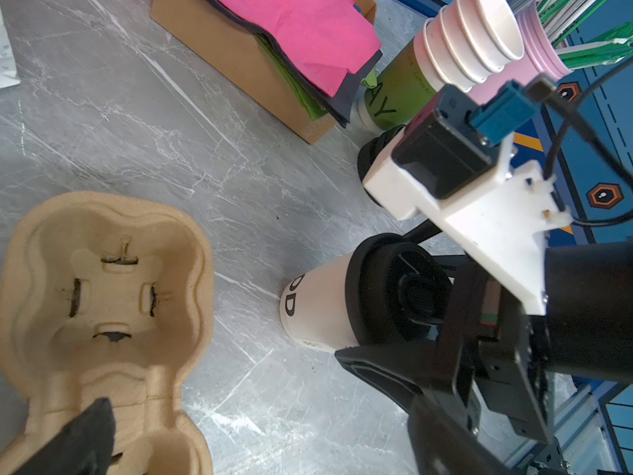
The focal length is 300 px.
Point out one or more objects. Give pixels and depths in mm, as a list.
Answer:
- takeout coffee [319,304]: 233 mm

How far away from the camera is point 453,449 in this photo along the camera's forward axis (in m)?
0.081

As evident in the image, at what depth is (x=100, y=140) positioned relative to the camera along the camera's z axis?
21.5cm

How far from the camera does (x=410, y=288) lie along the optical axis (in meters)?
0.211

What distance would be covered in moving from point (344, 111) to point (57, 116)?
0.235 m

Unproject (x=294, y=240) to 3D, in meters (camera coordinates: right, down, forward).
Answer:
(-0.026, 0.003, 0.314)

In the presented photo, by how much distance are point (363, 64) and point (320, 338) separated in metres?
0.304

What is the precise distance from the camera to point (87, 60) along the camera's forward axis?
0.728 feet

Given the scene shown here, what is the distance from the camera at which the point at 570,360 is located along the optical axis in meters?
0.154

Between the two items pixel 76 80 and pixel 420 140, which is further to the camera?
pixel 76 80

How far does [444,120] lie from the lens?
4.88 inches

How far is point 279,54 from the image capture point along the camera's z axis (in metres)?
0.251

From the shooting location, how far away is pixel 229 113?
0.300 m

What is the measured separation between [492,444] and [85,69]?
23.77 inches

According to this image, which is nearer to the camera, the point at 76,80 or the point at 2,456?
the point at 2,456

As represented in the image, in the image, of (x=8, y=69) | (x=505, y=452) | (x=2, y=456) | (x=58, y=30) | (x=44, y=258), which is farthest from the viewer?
(x=505, y=452)

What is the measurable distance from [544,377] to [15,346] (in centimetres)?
24.8

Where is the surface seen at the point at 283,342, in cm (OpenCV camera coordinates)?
(-3.3, 9.1, 27.7)
